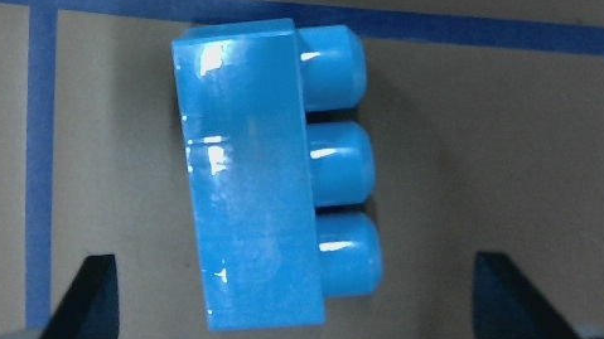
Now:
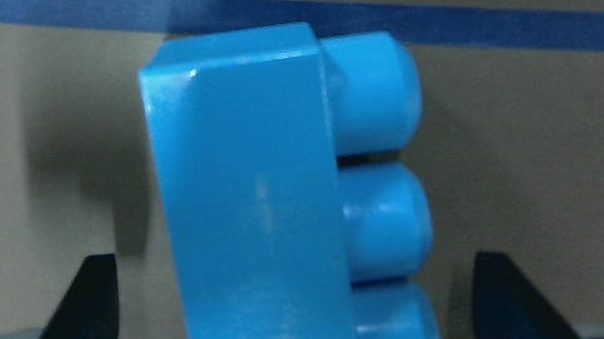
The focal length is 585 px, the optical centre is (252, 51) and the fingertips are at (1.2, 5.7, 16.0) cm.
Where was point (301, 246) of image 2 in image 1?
[280, 172]
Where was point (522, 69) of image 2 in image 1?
[449, 59]
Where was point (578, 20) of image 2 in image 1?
[488, 24]
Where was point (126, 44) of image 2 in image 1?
[163, 29]
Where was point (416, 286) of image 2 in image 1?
[366, 216]
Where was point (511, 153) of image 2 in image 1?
[440, 122]
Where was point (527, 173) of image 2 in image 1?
[453, 137]
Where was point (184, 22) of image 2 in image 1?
[204, 14]
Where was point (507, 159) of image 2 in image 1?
[438, 126]
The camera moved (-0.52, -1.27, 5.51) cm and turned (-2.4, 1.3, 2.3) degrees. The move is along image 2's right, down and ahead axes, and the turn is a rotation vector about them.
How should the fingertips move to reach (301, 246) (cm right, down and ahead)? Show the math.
Same point in image 1: (280, 172)
Lens distortion: small
With the camera's turn undone = (280, 172) rotated by (2.4, -1.3, -2.3) degrees = (271, 146)
Parallax in y = 146 − 246 = -100 px
Pixels from centre = 146 − 51 = 95 px
Depth = (focal length × move down − pixels from centre × move ahead) ÷ parallax = (585 × (-1.27) − 95 × 5.51) ÷ (-100) = (-742.95 − 523.45) ÷ (-100) = -1266.4 ÷ (-100) = 12.7 cm
Right of the camera = (x − centre x) × depth ÷ focal length = (301 − 252) × 12.7 ÷ 585 = 1.1 cm
Down from the camera = (y − centre y) × depth ÷ focal length = (246 − 51) × 12.7 ÷ 585 = 4.2 cm
From the fingertips = (right, down, depth) − fingertips = (1.1, 4.2, 12.7) − (1.2, 5.7, 16.0) = (-0.1, -1.5, -3.3) cm
Is that point where the fingertips would close? no
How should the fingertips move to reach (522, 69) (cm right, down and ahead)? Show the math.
Same point in image 1: (449, 59)
Lens distortion: small
With the camera's turn undone = (449, 59) rotated by (2.4, -1.3, -2.3) degrees = (434, 27)
Parallax in x = 434 − 522 = -88 px
Pixels from centre = 434 − 252 = 182 px
Depth = (focal length × move right − pixels from centre × move ahead) ÷ parallax = (585 × (-0.52) − 182 × 5.51) ÷ (-88) = (-304.2 − 1002.82) ÷ (-88) = -1307.02 ÷ (-88) = 14.9 cm
Right of the camera = (x − centre x) × depth ÷ focal length = (522 − 252) × 14.9 ÷ 585 = 6.9 cm
Down from the camera = (y − centre y) × depth ÷ focal length = (69 − 51) × 14.9 ÷ 585 = 0.5 cm
From the fingertips = (right, down, depth) − fingertips = (6.9, 0.5, 14.9) − (1.2, 5.7, 16.0) = (5.7, -5.2, -1.1) cm
Is that point where the fingertips would close? no
